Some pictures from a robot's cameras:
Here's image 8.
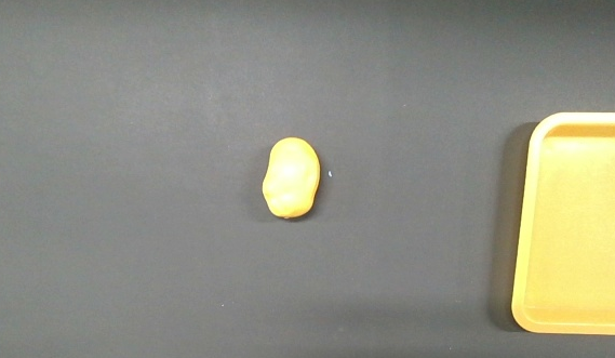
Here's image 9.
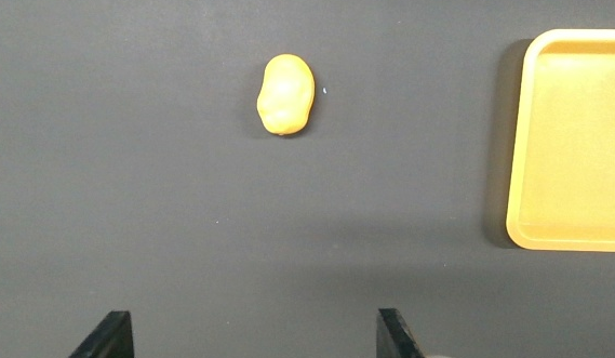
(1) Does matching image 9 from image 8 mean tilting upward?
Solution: no
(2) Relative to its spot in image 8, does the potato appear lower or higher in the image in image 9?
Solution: higher
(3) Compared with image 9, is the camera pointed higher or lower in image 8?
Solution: higher
